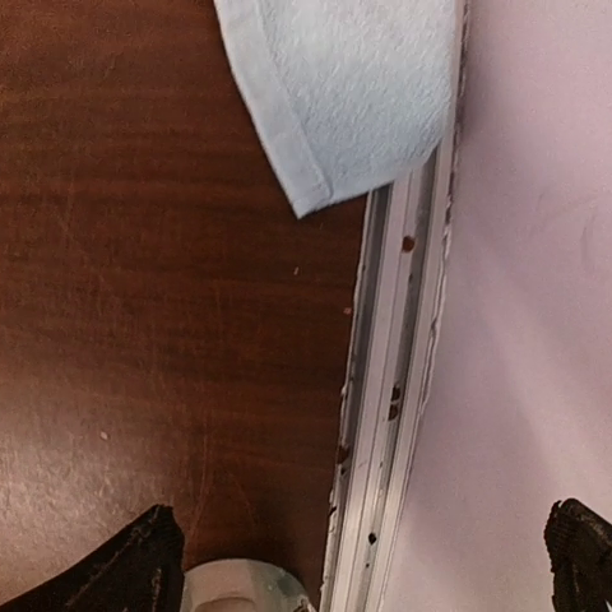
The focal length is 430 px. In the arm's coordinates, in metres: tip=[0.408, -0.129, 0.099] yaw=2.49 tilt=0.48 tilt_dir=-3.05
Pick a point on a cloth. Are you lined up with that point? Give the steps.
Cloth: pixel (343, 79)
Going straight down, the gripper lands at: (289, 417)
Error right in the picture ≈ 0.022 m
Error up in the picture ≈ 0.136 m
Picture right, in the arm's axes = (cos(yaw), sin(yaw)) = (cos(2.49), sin(2.49)) = (-0.795, 0.606)
Picture up, in the arm's axes = (-sin(yaw), cos(yaw)) = (-0.606, -0.795)
Move = error right × picture right + error up × picture up = 0.022 × (-0.795, 0.606) + 0.136 × (-0.606, -0.795) = (-0.100, -0.095) m
Goal = tip + move = (0.408, -0.129) + (-0.100, -0.095) = (0.308, -0.224) m
Length of the move = √((-0.100)² + (-0.095)²) = 0.138 m
Lined up (within 0.02 m)? 0.138 ≥ 0.02, so no
